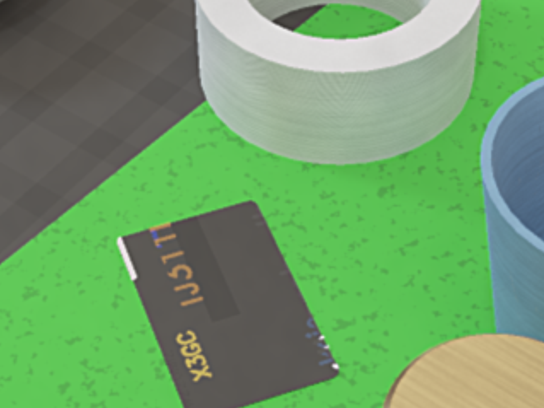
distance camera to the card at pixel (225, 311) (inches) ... 21.9
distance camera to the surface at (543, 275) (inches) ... 18.2
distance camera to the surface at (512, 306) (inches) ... 19.4
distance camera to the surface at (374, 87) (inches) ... 22.7
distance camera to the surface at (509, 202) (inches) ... 20.2
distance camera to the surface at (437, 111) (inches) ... 23.7
